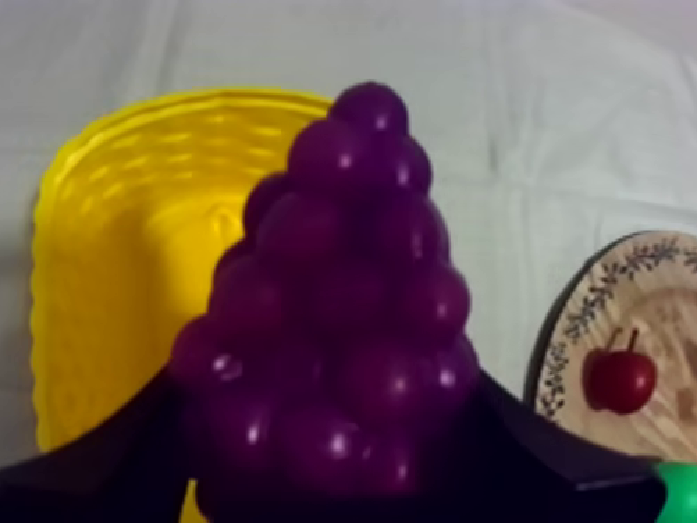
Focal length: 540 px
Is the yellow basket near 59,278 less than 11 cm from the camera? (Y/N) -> N
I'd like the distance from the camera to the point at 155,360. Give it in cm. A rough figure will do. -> 32 cm
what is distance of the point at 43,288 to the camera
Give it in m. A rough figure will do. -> 0.22 m
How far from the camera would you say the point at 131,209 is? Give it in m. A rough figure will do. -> 0.32 m
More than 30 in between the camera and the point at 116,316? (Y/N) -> N
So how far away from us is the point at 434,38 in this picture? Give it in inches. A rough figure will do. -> 17 in
